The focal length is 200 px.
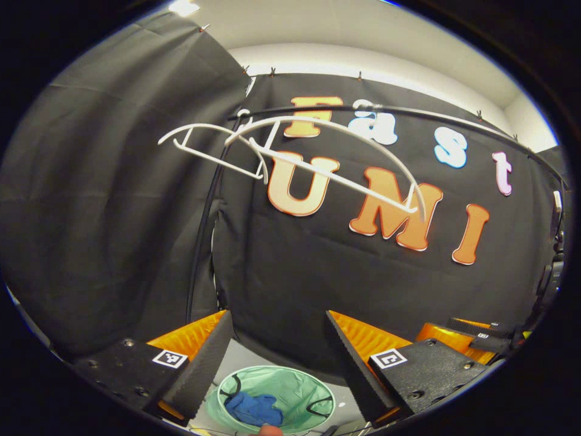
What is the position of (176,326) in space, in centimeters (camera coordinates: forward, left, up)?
(76.2, 61.4, -67.1)

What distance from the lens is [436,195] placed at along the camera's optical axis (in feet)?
2.041

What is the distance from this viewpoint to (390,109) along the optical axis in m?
0.253

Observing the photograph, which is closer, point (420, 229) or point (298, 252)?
point (420, 229)

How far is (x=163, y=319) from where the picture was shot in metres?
0.678

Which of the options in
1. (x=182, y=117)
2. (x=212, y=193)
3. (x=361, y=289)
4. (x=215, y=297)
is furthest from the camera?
(x=215, y=297)

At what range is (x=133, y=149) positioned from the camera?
0.445 meters

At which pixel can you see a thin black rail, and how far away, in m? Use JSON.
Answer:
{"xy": [421, 112], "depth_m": 0.239}

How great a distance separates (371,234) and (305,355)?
0.804 meters

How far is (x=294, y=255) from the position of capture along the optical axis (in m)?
0.850

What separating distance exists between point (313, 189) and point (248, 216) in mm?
370

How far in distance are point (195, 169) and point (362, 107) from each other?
0.749 m

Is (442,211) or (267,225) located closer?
(442,211)

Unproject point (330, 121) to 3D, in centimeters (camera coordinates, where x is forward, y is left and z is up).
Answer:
(78.0, -18.8, 50.6)

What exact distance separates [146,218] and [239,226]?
474 mm

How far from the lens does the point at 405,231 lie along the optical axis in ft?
2.261

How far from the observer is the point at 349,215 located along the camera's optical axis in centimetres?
76.7

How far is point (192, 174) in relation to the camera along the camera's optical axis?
2.500 feet
